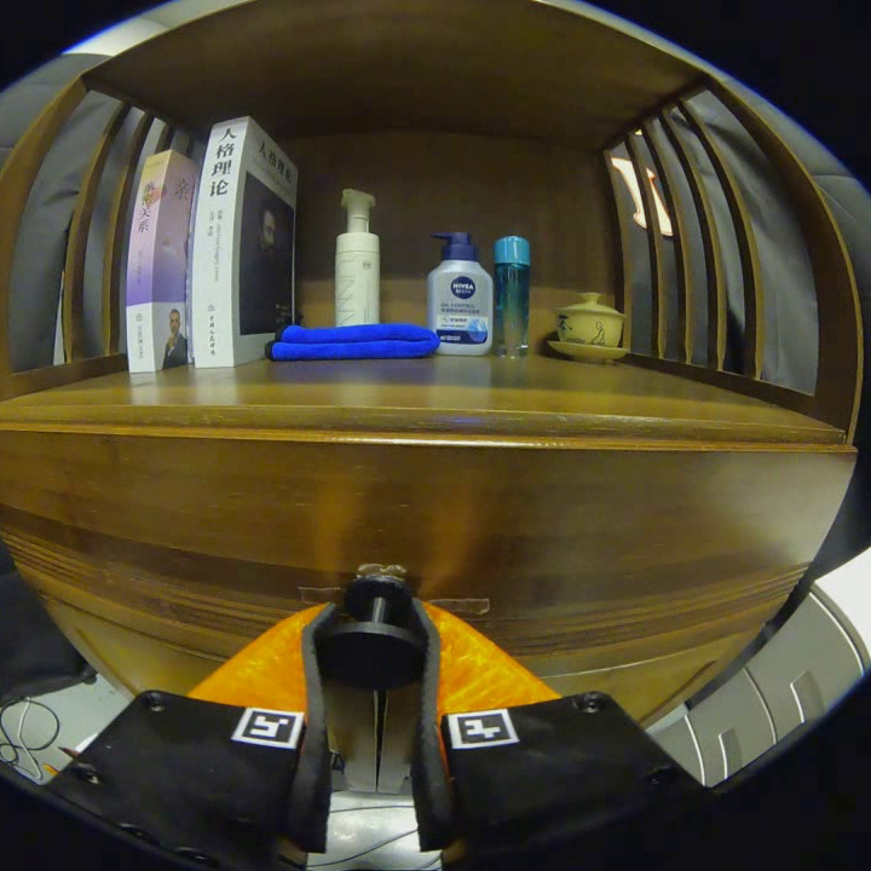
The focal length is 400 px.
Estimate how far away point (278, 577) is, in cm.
15.2
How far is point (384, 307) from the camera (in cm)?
42.8
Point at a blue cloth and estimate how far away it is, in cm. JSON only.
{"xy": [375, 340], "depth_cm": 30.0}
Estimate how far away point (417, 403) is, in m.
0.143
